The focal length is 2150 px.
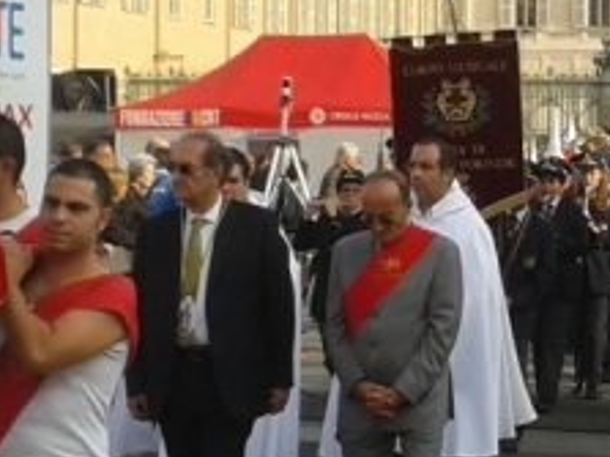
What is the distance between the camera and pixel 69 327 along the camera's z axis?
5.06 metres

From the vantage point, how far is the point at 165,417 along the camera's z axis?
7.86m

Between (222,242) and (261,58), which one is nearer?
(222,242)

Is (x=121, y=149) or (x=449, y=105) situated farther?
(x=121, y=149)

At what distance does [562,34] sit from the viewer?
57880 millimetres

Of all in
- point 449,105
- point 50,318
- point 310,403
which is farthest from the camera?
point 310,403

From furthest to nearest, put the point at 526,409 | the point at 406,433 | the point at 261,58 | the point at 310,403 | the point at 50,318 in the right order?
the point at 261,58
the point at 310,403
the point at 526,409
the point at 406,433
the point at 50,318

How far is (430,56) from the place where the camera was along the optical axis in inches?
476

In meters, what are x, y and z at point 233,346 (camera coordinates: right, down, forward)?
(-0.25, 0.41, 7.63)

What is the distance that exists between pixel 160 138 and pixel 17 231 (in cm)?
1984

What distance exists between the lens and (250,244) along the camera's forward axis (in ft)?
25.5

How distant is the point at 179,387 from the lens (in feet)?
25.5

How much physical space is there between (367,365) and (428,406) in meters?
0.26

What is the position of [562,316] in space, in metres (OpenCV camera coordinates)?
(1.66, 0.57, 13.83)

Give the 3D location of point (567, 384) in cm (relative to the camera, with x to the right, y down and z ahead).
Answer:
(193, 115, 1573)

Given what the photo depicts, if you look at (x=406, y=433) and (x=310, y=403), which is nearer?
(x=406, y=433)

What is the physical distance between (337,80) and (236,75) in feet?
3.81

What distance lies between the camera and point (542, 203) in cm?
1393

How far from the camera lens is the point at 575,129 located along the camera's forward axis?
32.0 metres

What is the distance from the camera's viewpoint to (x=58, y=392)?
5141 millimetres

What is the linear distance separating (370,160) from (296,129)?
226 centimetres

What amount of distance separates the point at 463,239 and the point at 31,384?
3.87 meters

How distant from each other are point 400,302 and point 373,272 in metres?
0.18
